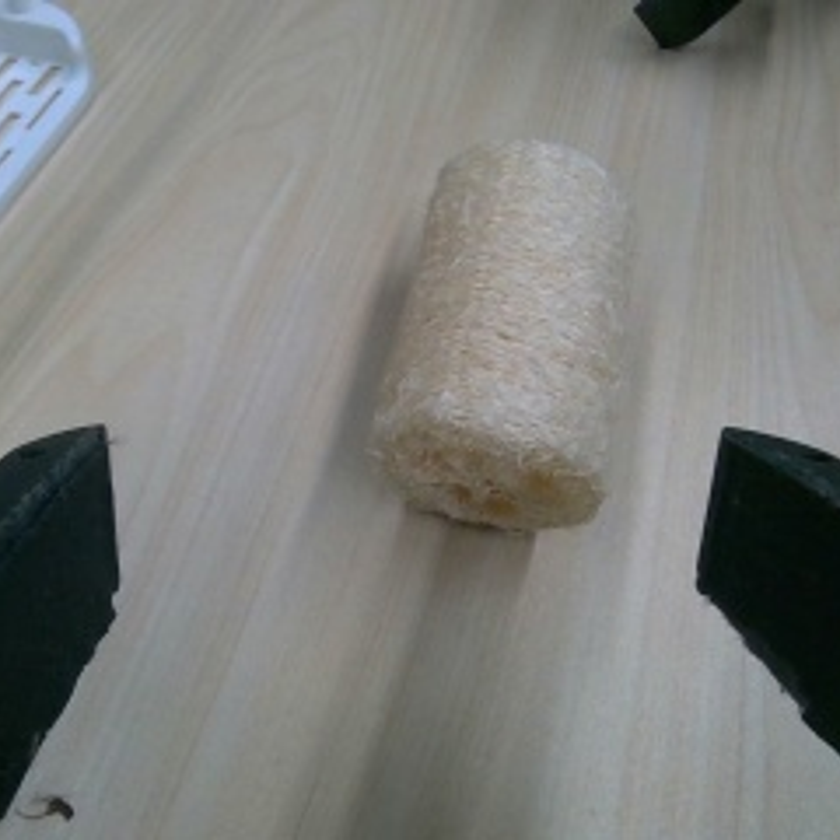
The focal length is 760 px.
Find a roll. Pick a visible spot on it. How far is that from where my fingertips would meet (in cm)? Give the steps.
Where the fingertips would meet: pixel (407, 471), depth ≈ 11.4 cm
Roll: pixel (505, 334), depth ≈ 14.4 cm
Ahead = object depth − fingertip depth = 14.4 − 11.4 = 3.0 cm
Right of the fingertips ≈ 2.1 cm
Down from the fingertips ≈ -2.4 cm
Straight-line distance = √(ahead² + right² + down²) = √(3.0² + 2.1² + (-2.4)²) = 4.4 cm
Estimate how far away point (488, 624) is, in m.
0.165
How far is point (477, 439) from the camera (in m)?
0.137
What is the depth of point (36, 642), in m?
0.075
